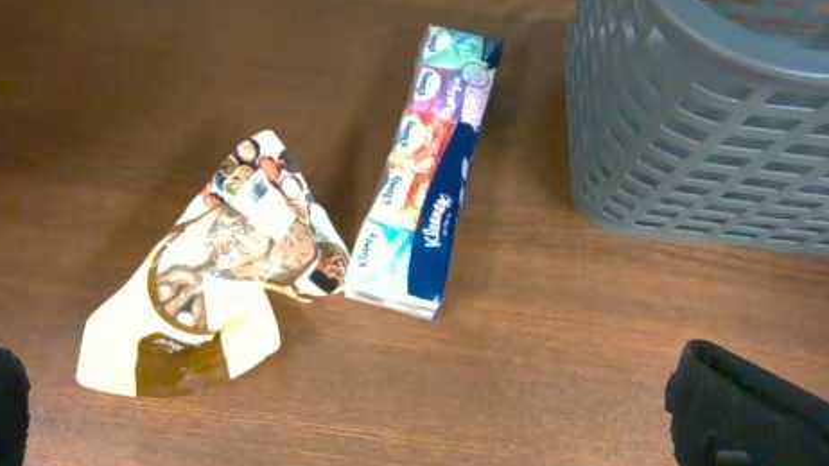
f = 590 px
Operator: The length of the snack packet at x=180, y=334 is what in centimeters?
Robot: 19.3 cm
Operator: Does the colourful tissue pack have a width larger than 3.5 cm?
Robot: Yes
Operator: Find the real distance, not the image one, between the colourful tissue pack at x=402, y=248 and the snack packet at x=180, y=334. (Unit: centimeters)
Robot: 17.4 cm
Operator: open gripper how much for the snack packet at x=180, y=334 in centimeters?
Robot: 11.7 cm
